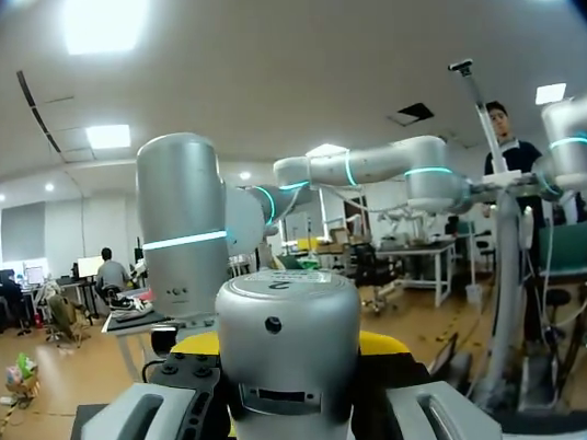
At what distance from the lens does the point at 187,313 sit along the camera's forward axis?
0.639ft

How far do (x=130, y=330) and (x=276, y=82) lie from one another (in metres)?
2.358

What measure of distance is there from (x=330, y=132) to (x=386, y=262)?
2150mm

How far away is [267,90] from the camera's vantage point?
215.8 centimetres

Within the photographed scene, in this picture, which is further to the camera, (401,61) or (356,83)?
(356,83)

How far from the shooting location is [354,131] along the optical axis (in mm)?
3377

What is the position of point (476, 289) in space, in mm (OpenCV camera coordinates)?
(2294, 826, 2128)

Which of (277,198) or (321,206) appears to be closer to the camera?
(277,198)

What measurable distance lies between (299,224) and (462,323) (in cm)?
383.3

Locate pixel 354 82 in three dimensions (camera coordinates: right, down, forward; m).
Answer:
(0.634, -1.464, 2.086)

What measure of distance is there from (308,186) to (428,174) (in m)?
0.335

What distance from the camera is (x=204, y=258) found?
20.7cm

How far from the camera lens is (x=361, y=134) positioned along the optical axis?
11.362 feet

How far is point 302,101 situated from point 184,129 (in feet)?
5.063

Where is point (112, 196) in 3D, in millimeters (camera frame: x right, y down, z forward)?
(-3542, -524, 3513)

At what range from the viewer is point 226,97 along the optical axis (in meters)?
2.166

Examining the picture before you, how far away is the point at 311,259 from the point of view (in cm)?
451.9

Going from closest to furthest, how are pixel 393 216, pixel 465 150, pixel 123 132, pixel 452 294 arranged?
1. pixel 123 132
2. pixel 452 294
3. pixel 393 216
4. pixel 465 150

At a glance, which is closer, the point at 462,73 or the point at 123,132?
the point at 462,73

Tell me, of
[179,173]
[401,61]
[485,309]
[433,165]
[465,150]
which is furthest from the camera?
[465,150]

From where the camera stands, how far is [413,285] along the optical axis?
3207 mm

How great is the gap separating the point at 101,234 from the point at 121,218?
0.534m

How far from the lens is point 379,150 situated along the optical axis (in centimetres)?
53.3
